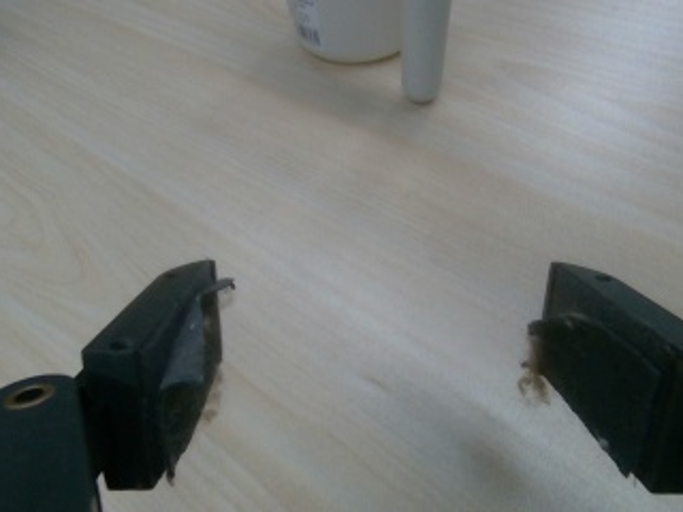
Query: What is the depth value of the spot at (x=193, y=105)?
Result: The spot at (x=193, y=105) sits 23.1 centimeters from the camera.
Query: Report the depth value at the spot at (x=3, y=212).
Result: From the look of it, the spot at (x=3, y=212) is 20.8 centimeters from the camera.
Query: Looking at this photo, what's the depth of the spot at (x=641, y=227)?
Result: The spot at (x=641, y=227) is at a depth of 16.5 centimeters.
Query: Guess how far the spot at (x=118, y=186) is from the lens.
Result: The spot at (x=118, y=186) lies at roughly 20.7 centimeters from the camera.
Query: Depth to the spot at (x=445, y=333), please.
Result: The spot at (x=445, y=333) lies at roughly 15.2 centimeters from the camera.
